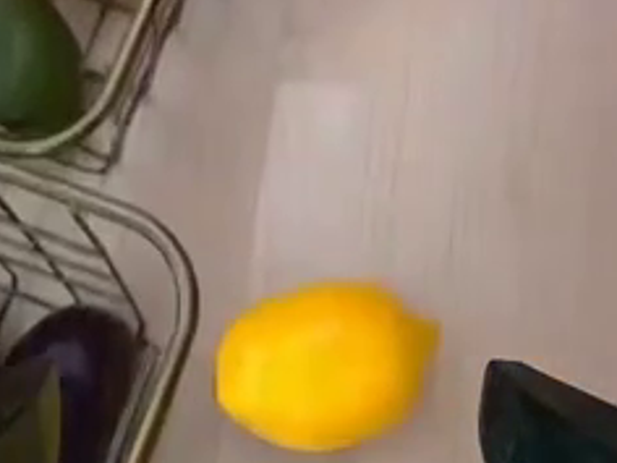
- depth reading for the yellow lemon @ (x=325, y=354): 250 mm.
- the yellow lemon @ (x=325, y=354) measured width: 63 mm.
